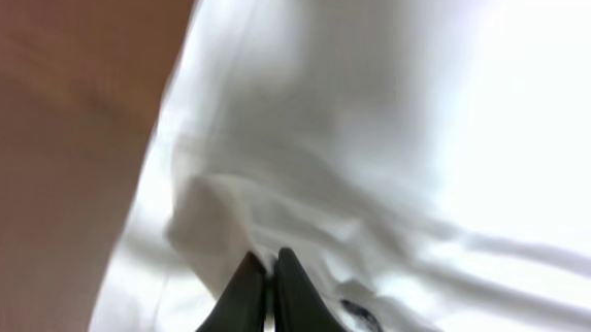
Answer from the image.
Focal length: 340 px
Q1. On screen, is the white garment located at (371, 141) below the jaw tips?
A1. no

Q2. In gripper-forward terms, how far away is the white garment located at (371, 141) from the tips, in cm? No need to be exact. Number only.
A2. 7

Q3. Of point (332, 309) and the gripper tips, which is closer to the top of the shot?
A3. the gripper tips

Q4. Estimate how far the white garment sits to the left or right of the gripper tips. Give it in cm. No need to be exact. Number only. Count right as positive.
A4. 5

